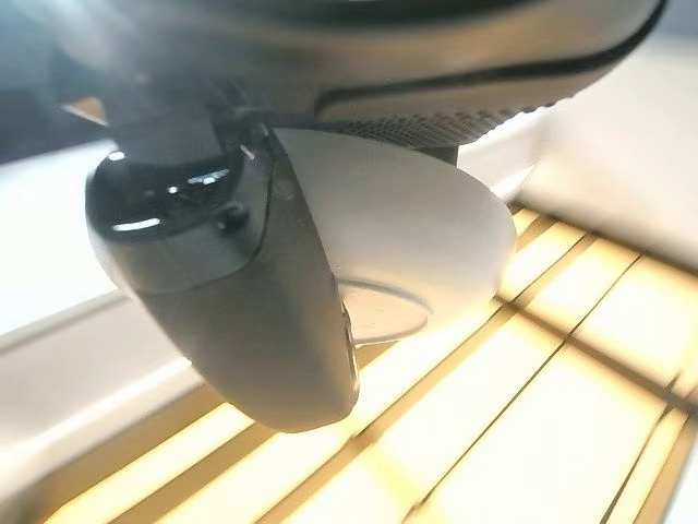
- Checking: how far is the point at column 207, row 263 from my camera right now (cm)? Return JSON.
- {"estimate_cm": 7.4}
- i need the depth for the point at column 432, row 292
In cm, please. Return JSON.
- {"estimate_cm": 10.3}
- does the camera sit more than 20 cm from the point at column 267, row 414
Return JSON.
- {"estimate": false}
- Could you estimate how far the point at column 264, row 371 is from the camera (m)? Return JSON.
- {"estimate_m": 0.097}
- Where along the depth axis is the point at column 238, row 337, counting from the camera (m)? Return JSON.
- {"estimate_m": 0.088}
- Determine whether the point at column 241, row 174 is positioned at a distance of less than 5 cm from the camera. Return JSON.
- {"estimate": false}
